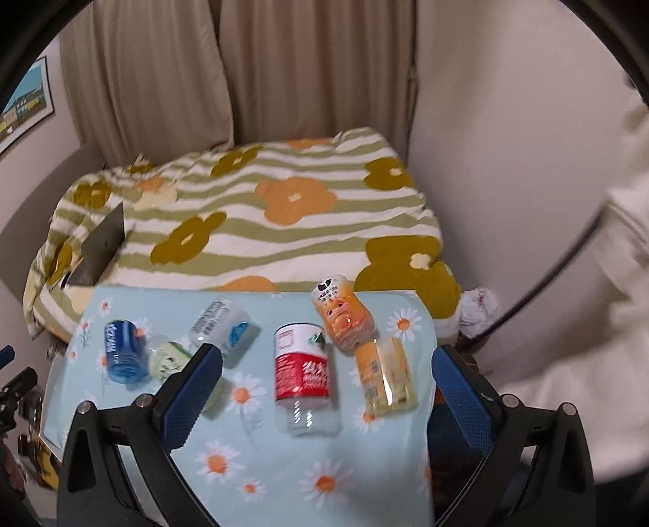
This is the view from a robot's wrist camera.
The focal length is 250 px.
From this vantage point, how far off is the red-label cup seen at (302, 375)? No need to be exact. Reply in plain English. -> It's roughly 246 mm from the lens.
Along the viewing direction, how far away is the orange cup seen at (344, 316)? No need to be exact. Reply in plain English. -> The depth is 293 mm.
I'm trying to tell which is farther from the camera, the yellow cup seen at (387, 375) or point (342, 302). Reply in plain English. -> point (342, 302)
Is point (519, 284) less than 200 mm from the camera? Yes or no? -> no
